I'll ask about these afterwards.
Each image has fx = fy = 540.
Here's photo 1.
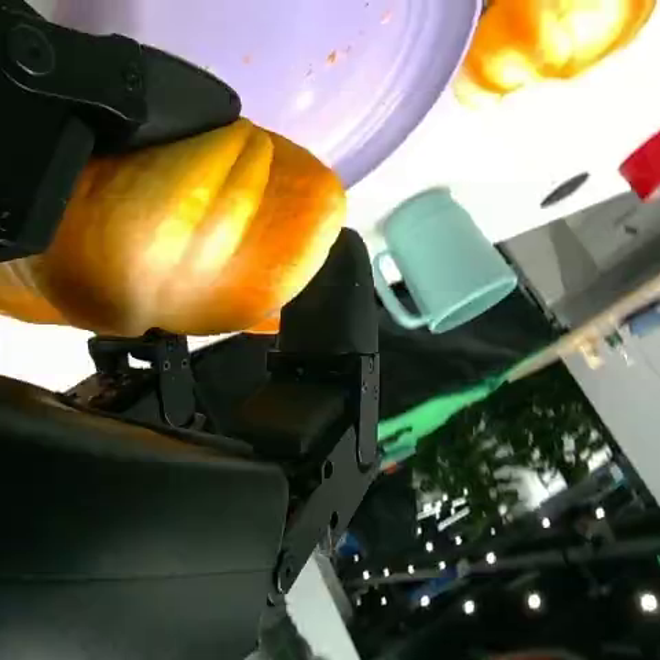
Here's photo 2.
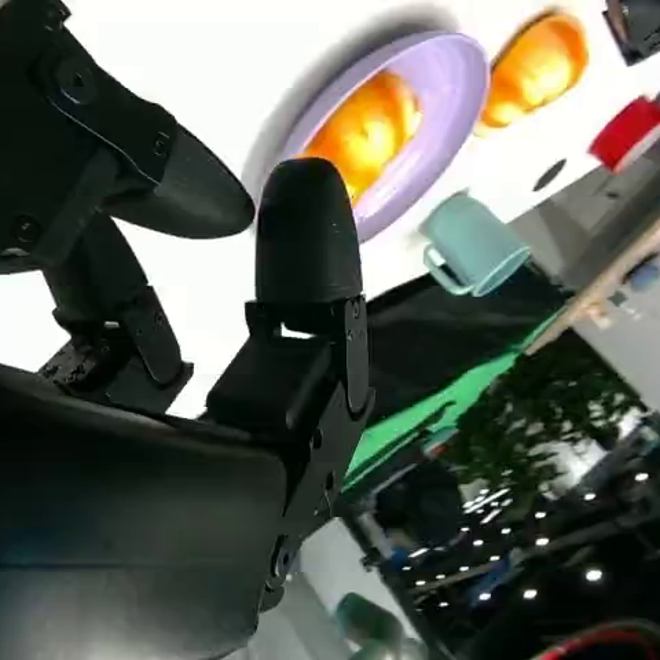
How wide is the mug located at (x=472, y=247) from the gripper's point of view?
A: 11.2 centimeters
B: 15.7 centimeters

A: 11.2 centimeters

